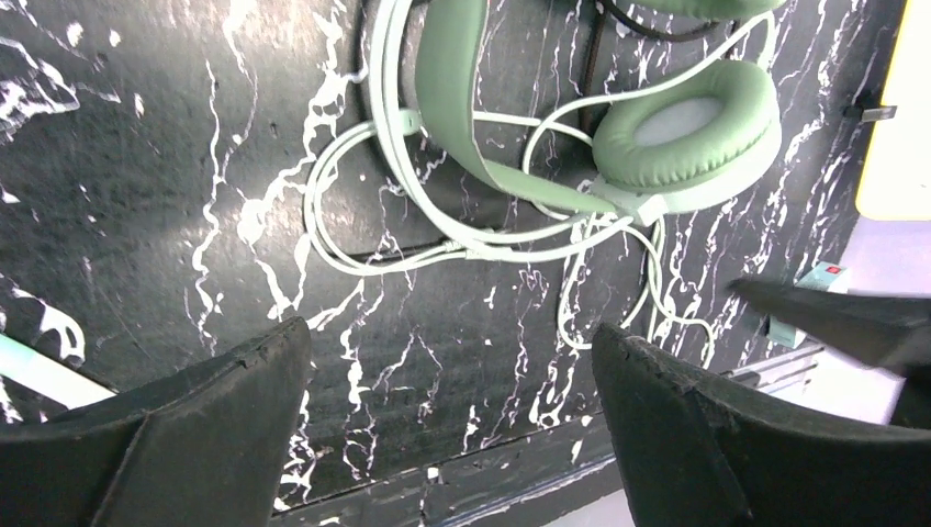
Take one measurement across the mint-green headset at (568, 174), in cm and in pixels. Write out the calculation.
Actual size ≈ 23.8 cm
Opposite edges: (311, 174), (762, 174)
Size in pixels = 762 − 311 = 451 px
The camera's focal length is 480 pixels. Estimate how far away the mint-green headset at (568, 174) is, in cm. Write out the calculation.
Distance = focal length × actual size / size in pixels = 480 × 23.8 / 451 = 25.3 cm
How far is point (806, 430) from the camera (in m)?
0.060
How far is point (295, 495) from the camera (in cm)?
29.4
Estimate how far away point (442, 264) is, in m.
0.291
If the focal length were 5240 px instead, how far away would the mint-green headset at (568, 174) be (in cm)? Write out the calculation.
Distance = focal length × actual size / size in pixels = 5240 × 23.8 / 451 = 276.5 cm
